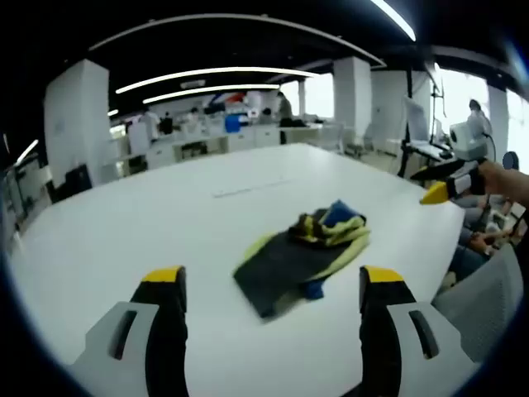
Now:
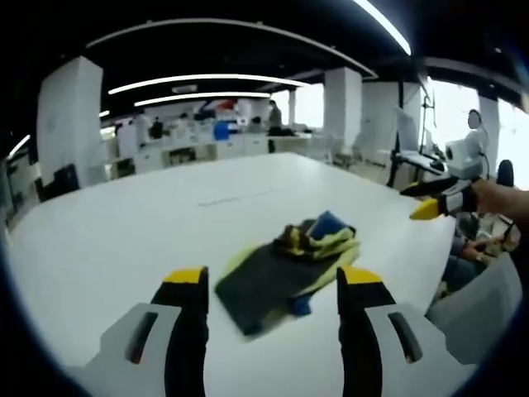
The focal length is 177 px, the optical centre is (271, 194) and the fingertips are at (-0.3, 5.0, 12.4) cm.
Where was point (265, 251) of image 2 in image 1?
[281, 239]
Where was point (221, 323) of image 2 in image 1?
[239, 306]
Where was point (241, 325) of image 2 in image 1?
[258, 308]
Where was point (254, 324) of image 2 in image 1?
[271, 307]
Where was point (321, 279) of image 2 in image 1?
[333, 265]
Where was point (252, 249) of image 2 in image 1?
[268, 237]
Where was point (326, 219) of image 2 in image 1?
[338, 208]
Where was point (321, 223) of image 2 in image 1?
[333, 212]
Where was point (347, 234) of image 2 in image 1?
[358, 222]
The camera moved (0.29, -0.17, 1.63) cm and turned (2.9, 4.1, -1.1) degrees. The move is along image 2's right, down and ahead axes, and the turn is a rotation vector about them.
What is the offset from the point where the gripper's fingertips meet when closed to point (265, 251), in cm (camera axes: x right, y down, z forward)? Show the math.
Match in image 1: (281, 239)
Lens distortion: small
With the camera's turn undone = (281, 239) rotated by (-2.9, -4.1, 1.1) degrees = (267, 249)
Disparity in x = 267 − 265 = 2 px, too small to triangulate
Depth ≈ 28.9 cm
Right of the camera ≈ -1.0 cm
Down from the camera ≈ 9.7 cm
From the fingertips = (right, down, depth) − fingertips = (-1.0, 9.7, 28.9) − (-0.3, 5.0, 12.4) = (-0.7, 4.7, 16.5) cm
Is that point where the fingertips would close? no
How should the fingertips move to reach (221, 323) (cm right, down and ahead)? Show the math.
Match in image 1: (239, 306)
Lens distortion: too large to triangulate
Depth ≈ 18.4 cm
Right of the camera ≈ -6.8 cm
Down from the camera ≈ 17.4 cm
From the fingertips = (right, down, depth) − fingertips = (-6.8, 17.4, 18.4) − (-0.3, 5.0, 12.4) = (-6.5, 12.4, 6.0) cm
Is that point where the fingertips would close? no
